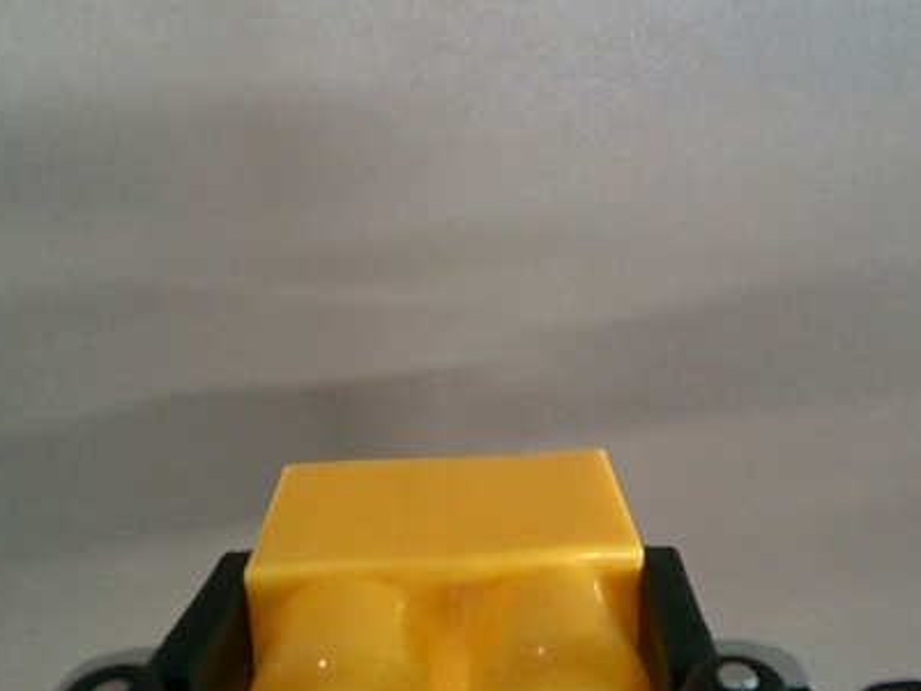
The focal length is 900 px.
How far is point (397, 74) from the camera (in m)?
0.236
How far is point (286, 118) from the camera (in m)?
0.235
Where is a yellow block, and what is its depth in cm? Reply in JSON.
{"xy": [427, 595], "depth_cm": 13.4}
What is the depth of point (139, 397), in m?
0.245
